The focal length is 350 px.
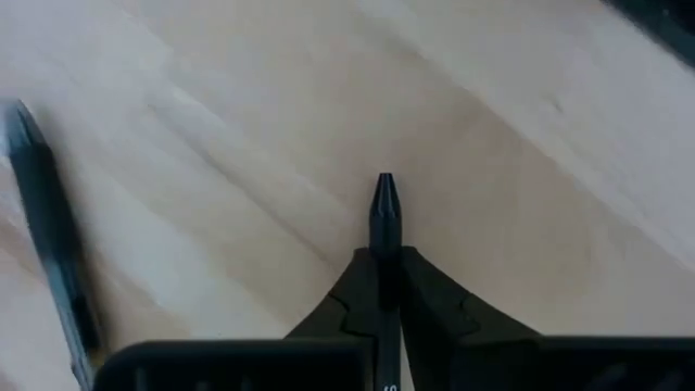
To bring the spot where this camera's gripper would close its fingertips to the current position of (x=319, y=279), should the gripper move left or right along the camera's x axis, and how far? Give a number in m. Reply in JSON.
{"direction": "left", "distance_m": 0.018}

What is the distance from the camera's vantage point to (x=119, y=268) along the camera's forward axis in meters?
0.099

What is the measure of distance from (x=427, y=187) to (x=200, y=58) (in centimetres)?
6.7

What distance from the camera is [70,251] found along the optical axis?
97mm

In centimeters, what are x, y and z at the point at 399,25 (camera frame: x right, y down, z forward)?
(1.2, -4.3, 8.6)

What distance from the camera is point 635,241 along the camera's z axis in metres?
0.089

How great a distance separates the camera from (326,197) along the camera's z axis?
3.64 inches

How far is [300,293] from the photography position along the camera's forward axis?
0.096 m

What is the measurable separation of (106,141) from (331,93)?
0.062 metres

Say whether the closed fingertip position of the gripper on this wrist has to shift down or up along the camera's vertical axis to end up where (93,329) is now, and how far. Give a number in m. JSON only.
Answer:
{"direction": "down", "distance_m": 0.018}

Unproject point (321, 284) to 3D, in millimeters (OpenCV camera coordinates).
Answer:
(-8, 23, 95)

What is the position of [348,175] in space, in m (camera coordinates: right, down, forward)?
(-0.001, -0.006, 0.091)

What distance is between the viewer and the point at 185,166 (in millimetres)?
94

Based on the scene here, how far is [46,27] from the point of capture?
91mm

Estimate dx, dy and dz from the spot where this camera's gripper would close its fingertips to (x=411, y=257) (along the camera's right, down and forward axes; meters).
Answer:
(0.006, -0.004, -0.017)

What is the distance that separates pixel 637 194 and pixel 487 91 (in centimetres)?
4.6

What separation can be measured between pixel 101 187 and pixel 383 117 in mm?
79

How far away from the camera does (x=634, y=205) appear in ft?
0.289

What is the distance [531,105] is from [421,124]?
27 mm

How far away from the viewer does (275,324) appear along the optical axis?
9.8 cm

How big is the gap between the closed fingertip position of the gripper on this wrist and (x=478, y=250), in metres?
0.030

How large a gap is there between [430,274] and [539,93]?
52 millimetres
